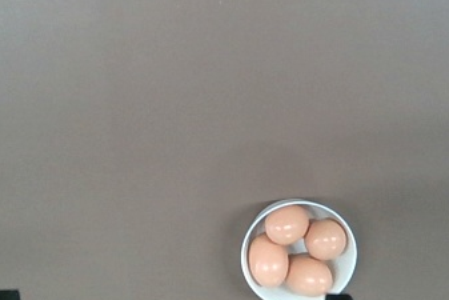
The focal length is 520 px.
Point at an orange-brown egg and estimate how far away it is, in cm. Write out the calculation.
Position in the image: (309, 275)
Endpoints: (288, 275), (332, 275)
Apparent size = 332 − 288 = 44 px
Physical size ≈ 4.5 cm
Distance = focal length × physical size / apparent size = 520 × 4.5 / 44 = 53.2 cm
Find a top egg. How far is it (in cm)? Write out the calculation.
Position in the image: (285, 224)
Endpoints: (264, 225), (308, 225)
Apparent size = 308 − 264 = 44 px
Physical size ≈ 4.5 cm
Distance = focal length × physical size / apparent size = 520 × 4.5 / 44 = 53.2 cm
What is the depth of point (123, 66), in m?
0.543
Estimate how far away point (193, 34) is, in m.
0.538
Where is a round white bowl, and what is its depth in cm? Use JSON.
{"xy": [343, 267], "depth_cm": 53.4}
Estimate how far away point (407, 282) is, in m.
0.579
